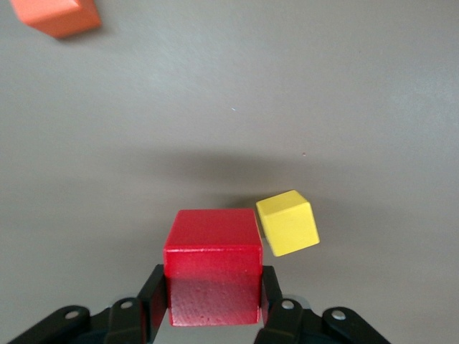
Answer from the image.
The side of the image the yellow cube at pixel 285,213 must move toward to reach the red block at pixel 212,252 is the left.
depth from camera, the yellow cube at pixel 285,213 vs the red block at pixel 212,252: farther
